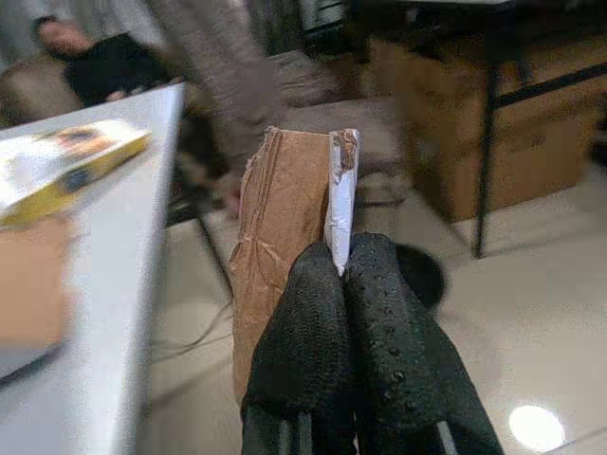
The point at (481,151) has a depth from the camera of 37 inches.
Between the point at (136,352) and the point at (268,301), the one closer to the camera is the point at (268,301).
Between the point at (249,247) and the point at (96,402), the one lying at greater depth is the point at (96,402).
